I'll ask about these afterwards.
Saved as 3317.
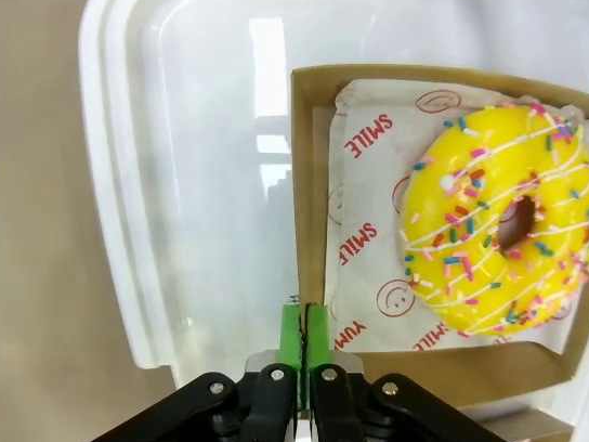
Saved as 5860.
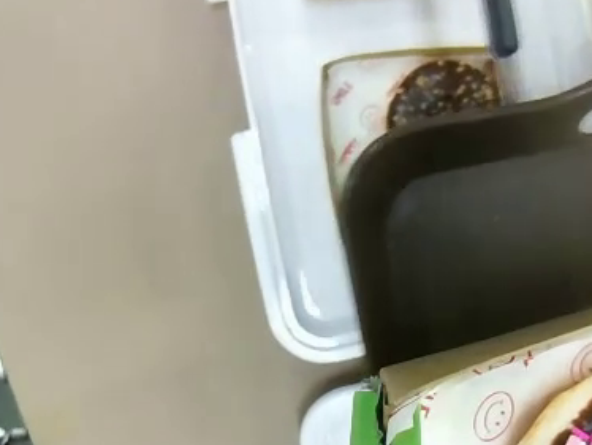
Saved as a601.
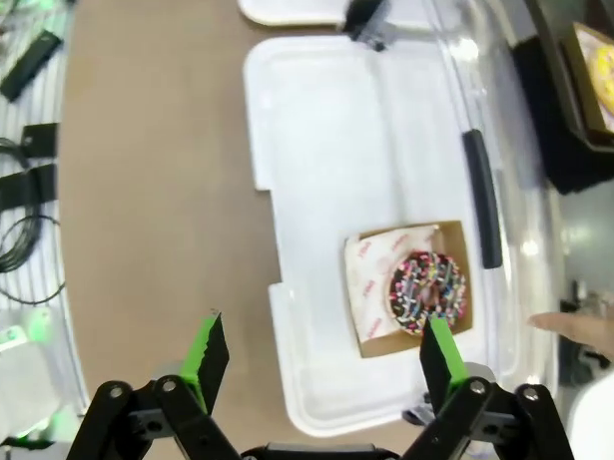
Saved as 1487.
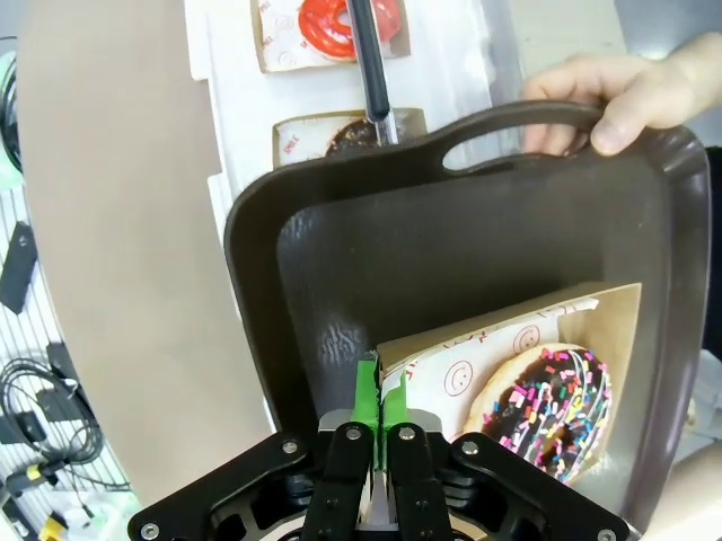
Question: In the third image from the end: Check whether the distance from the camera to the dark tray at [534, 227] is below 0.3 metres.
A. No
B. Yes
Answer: B

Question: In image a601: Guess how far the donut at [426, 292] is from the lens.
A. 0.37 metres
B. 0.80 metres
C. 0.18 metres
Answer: A

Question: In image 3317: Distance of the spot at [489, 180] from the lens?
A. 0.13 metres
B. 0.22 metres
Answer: A

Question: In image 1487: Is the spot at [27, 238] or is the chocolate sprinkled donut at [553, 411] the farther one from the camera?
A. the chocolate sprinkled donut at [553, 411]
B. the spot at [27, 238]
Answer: B

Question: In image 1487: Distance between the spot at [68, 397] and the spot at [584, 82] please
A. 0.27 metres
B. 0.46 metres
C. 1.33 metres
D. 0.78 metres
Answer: D

